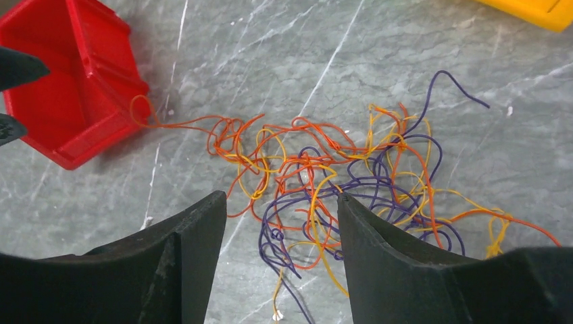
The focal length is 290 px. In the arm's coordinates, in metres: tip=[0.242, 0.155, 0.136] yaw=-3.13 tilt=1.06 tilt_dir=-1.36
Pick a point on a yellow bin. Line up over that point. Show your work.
Yellow bin: pixel (548, 13)
Spot straight below the gripper: (332, 201)
Gap right in the picture ≈ 0.161 m
Gap up in the picture ≈ 0.128 m
Picture right, in the arm's axes = (cos(yaw), sin(yaw)) = (cos(-3.13), sin(-3.13)) = (-1.000, -0.012)
Picture up, in the arm's axes = (-sin(yaw), cos(yaw)) = (0.012, -1.000)
Move = gap right × picture right + gap up × picture up = 0.161 × (-1.000, -0.012) + 0.128 × (0.012, -1.000) = (-0.159, -0.130) m
Target = tip + move = (0.242, 0.155) + (-0.159, -0.130) = (0.083, 0.025) m
Distance to move = √((-0.159)² + (-0.130)²) = 0.205 m
Already lined up (within 0.02 m)? 0.205 ≥ 0.02, so no
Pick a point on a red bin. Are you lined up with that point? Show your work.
Red bin: pixel (70, 107)
Spot straight below the gripper: (332, 201)
Gap right in the picture ≈ -0.326 m
Gap up in the picture ≈ 0.118 m
Picture right, in the arm's axes = (cos(yaw), sin(yaw)) = (cos(-3.13), sin(-3.13)) = (-1.000, -0.012)
Picture up, in the arm's axes = (-sin(yaw), cos(yaw)) = (0.012, -1.000)
Move = gap right × picture right + gap up × picture up = -0.326 × (-1.000, -0.012) + 0.118 × (0.012, -1.000) = (0.327, -0.114) m
Target = tip + move = (0.242, 0.155) + (0.327, -0.114) = (0.569, 0.041) m
Distance to move = √(0.327² + (-0.114)²) = 0.346 m
Lined up (within 0.02 m)? 0.346 ≥ 0.02, so no
